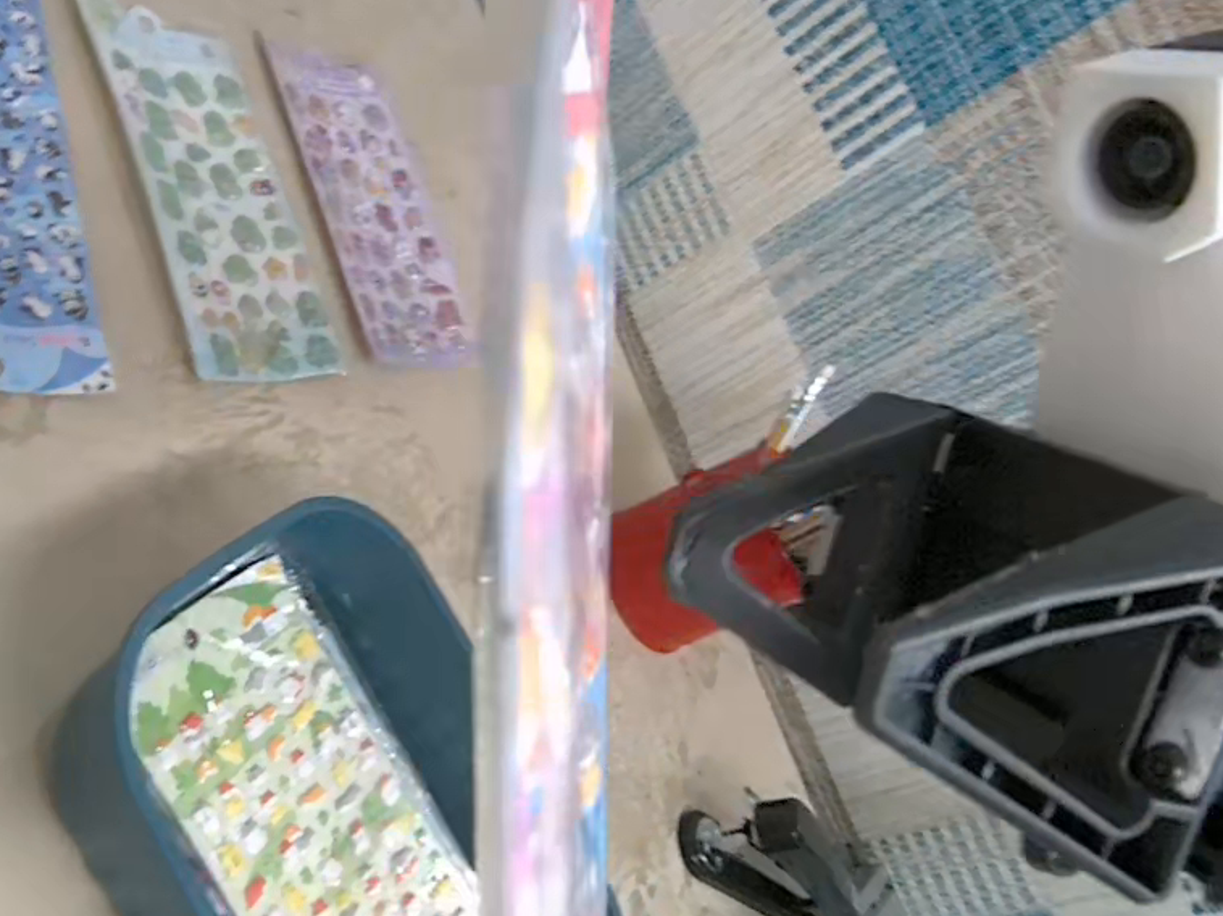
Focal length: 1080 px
I want to know how far the shallow teal plastic storage box at pixel (373, 594) is from the greenish sticker sheet at pixel (255, 299).
A) 0.15 m
B) 0.07 m
Answer: A) 0.15 m
What is the length of the greenish sticker sheet at pixel (255, 299) at its widest or tallest, whichever is longer?
A) 0.39 m
B) 0.13 m
C) 0.27 m
D) 0.19 m
Answer: D) 0.19 m
